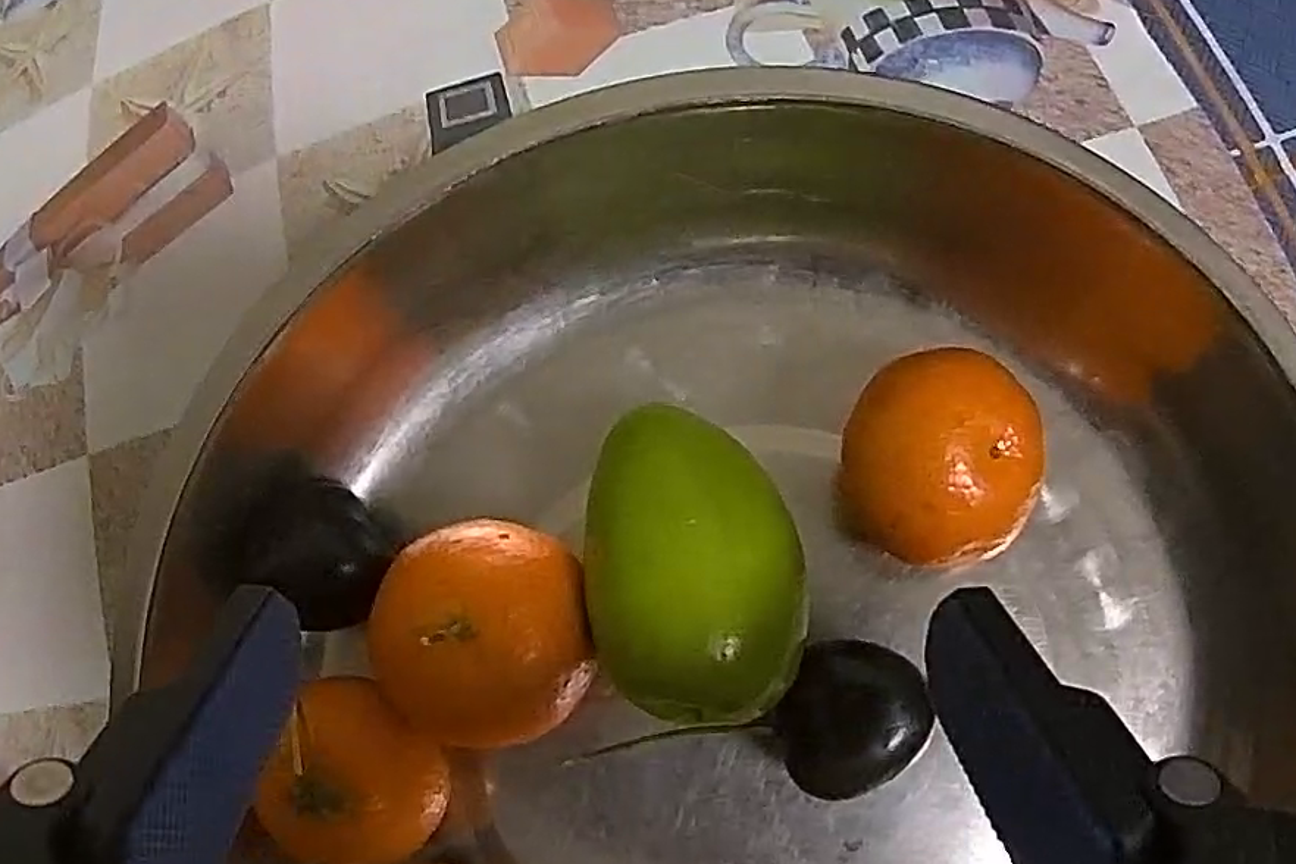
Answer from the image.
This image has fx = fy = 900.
Compared with 0.02 metres, is the green mango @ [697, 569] narrower? Format: JSON
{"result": false}

Down or up: in the picture, where is the bowl @ [729, 244] compared with the green mango? Format: JSON
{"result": "up"}

Must the dark fruit @ [851, 722] go left or right to be in the horizontal centre of the picture? Format: JSON
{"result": "left"}

Which way in the image, up or down, should the robot move the dark fruit @ [851, 722] to put it at the bowl @ [729, 244]? Format: JSON
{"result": "up"}

